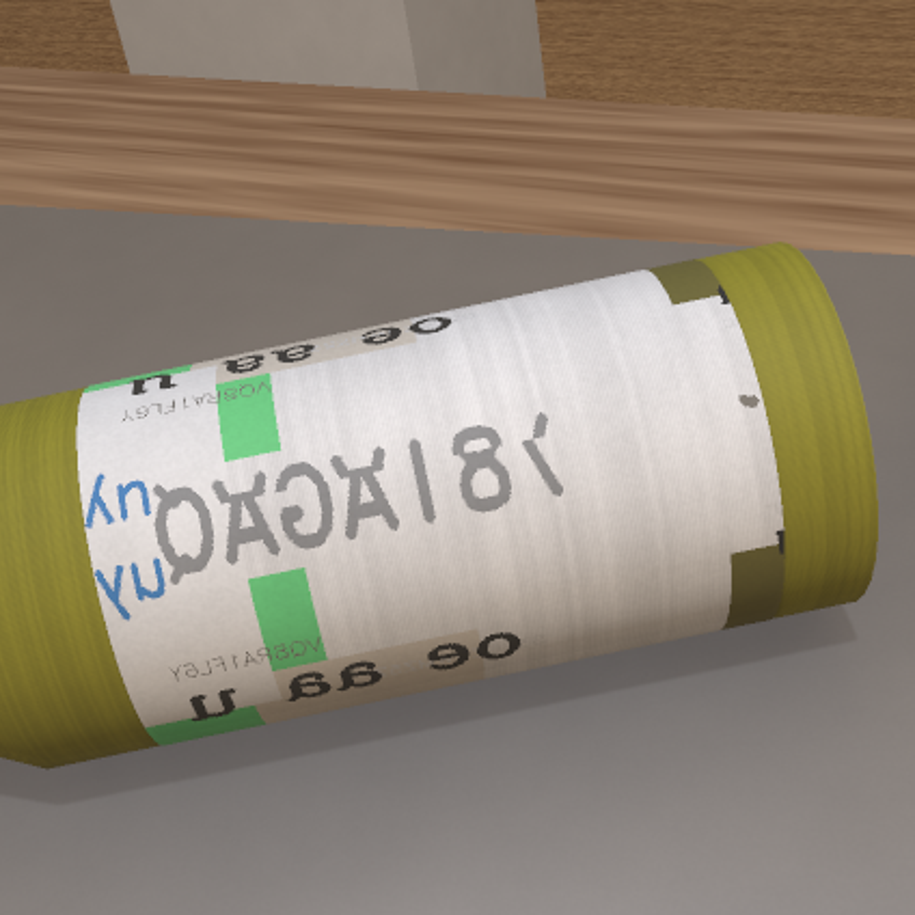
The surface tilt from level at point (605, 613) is 80°.
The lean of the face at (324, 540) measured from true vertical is 33°.
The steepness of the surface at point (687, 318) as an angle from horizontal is 15°.
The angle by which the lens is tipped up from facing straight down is 55°.
